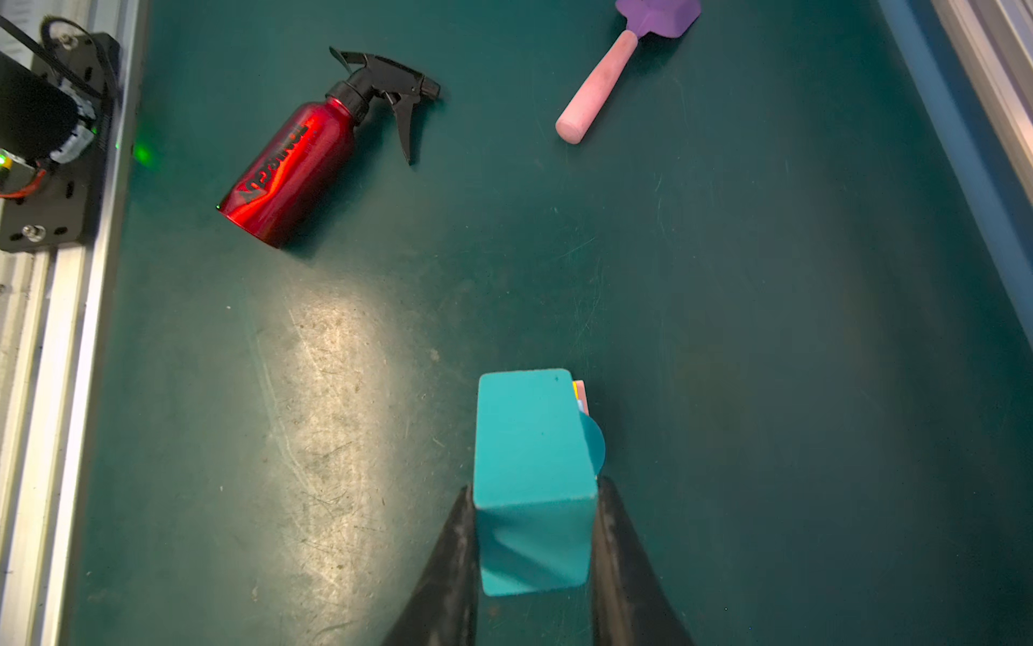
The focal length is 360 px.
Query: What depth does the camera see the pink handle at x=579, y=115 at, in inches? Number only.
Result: 11.8
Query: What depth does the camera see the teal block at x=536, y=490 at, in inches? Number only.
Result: 3.3
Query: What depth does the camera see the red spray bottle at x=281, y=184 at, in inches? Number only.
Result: 10.7
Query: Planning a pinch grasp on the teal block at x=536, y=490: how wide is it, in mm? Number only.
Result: 28
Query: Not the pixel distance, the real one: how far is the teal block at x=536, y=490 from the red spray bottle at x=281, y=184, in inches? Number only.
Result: 11.3
